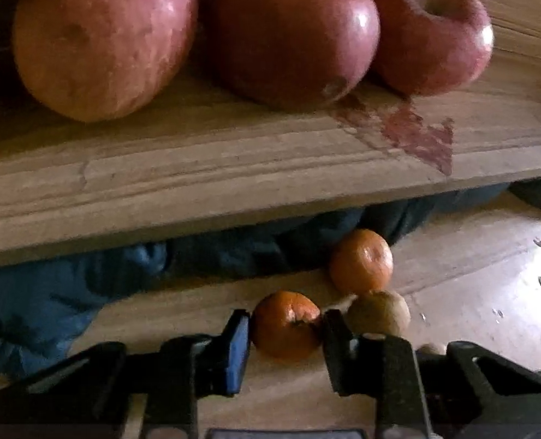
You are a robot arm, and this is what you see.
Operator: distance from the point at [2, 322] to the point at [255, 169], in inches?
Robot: roughly 4.6 inches
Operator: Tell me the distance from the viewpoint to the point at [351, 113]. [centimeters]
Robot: roughly 16.7 centimeters
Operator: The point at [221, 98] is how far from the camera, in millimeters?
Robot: roughly 153 millimeters
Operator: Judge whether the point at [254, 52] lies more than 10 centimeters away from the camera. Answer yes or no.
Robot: yes
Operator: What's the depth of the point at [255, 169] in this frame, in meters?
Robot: roughly 0.142 meters
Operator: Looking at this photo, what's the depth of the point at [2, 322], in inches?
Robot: roughly 5.1 inches
